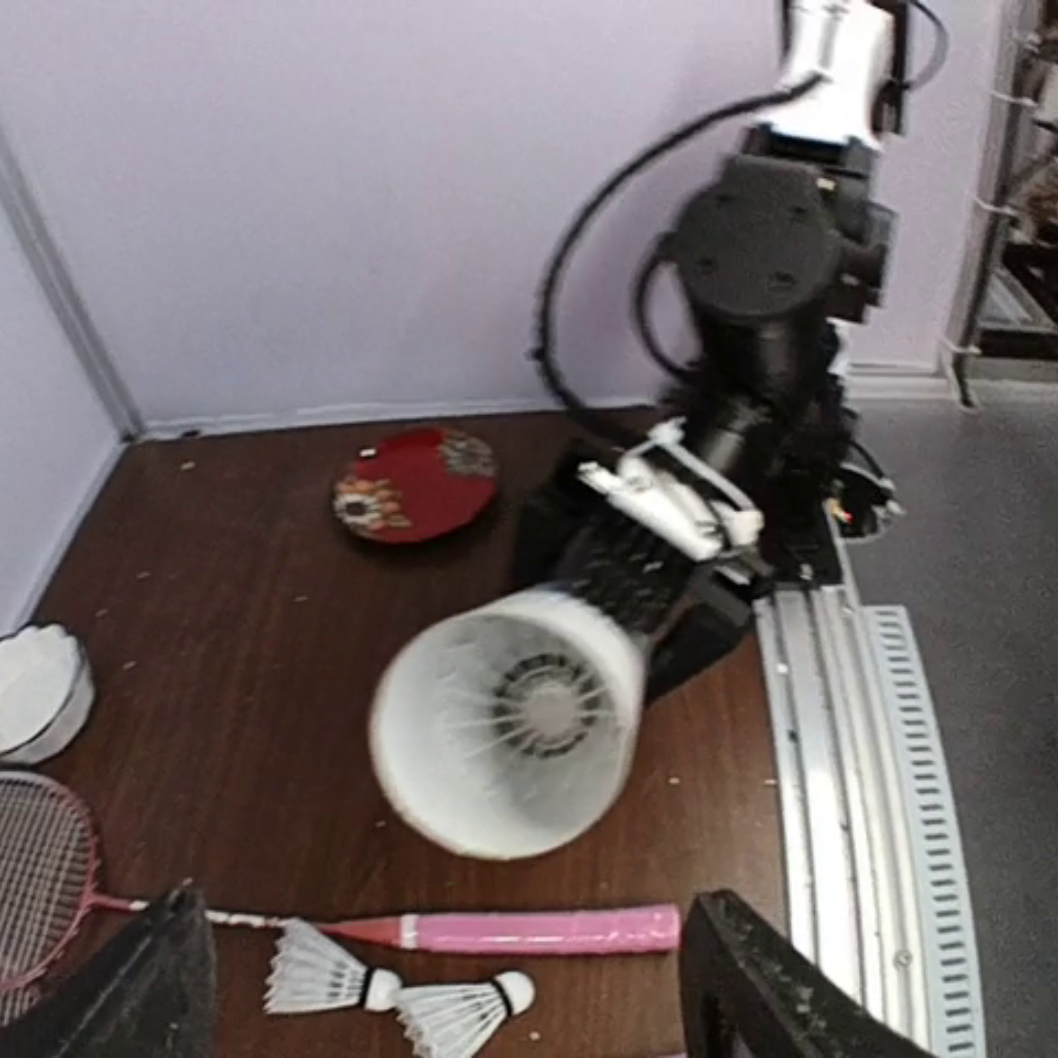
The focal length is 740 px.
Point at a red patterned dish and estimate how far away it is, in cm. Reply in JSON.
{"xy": [417, 486], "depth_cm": 71.7}
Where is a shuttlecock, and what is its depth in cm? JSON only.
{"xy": [448, 1019], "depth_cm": 35.6}
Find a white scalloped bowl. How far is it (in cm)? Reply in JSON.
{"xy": [27, 699], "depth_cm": 61.2}
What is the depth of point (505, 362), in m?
0.81
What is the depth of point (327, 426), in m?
0.82
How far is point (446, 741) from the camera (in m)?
0.20
